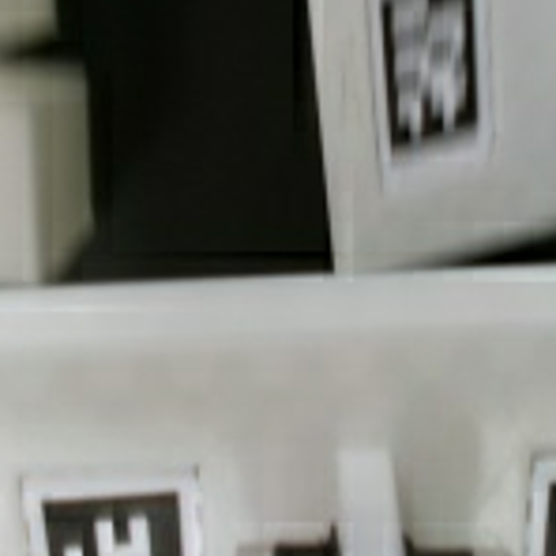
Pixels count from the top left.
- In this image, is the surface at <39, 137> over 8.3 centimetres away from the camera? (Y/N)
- Y
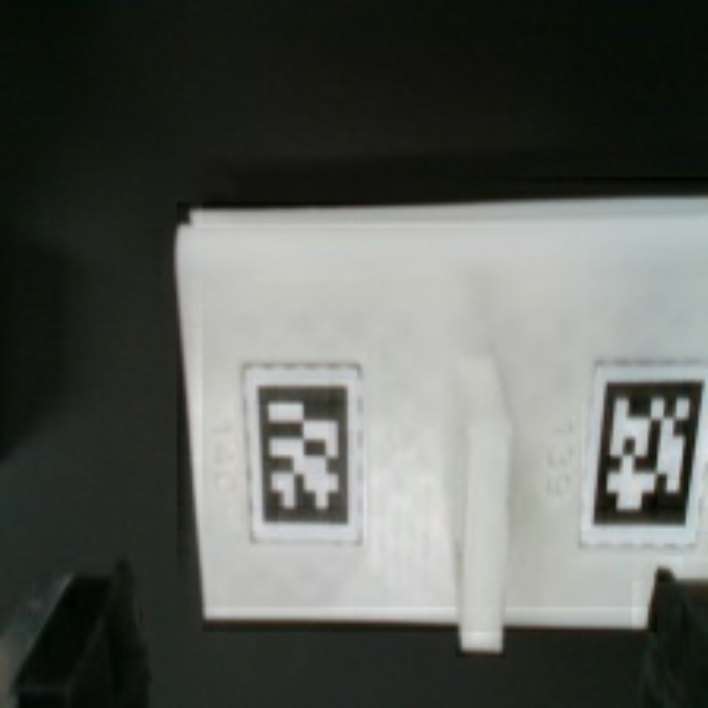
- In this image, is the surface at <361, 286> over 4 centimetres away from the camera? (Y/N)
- Y
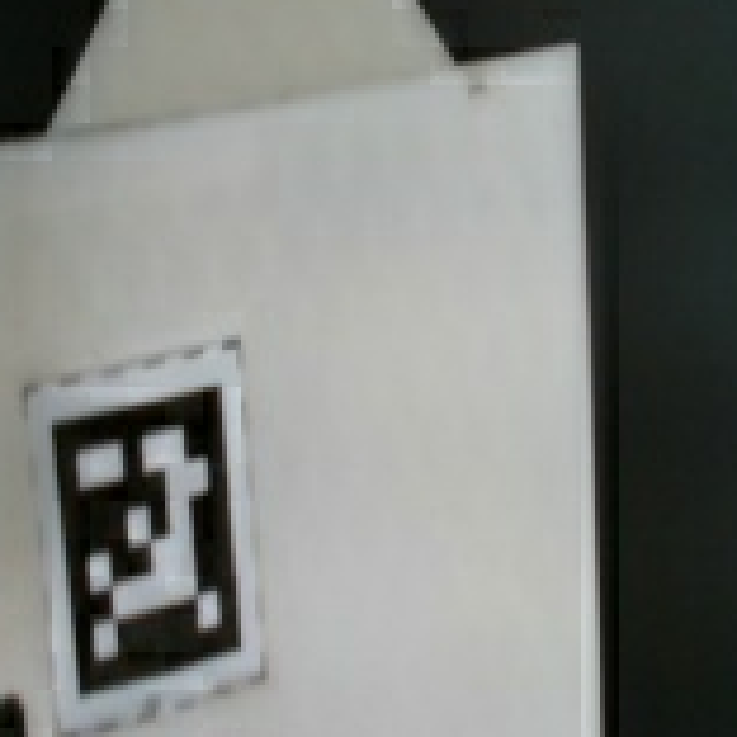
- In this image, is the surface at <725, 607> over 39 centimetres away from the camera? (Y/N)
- N
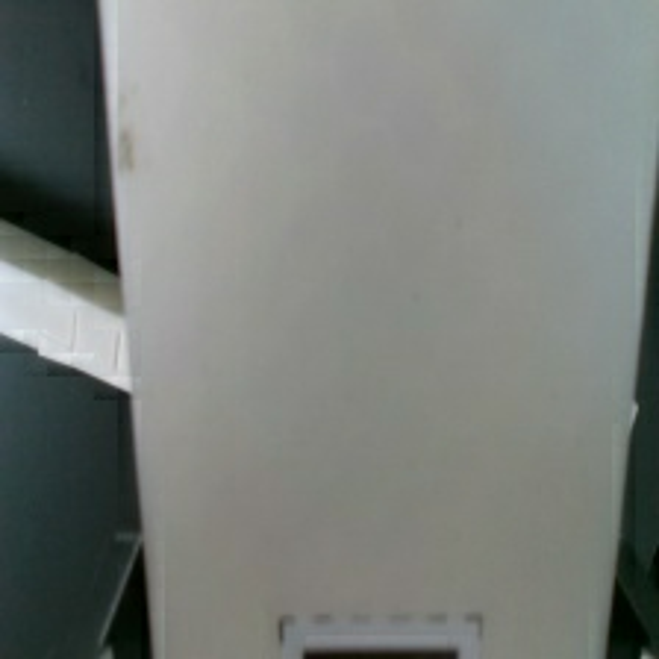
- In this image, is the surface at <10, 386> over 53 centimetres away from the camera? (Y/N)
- N
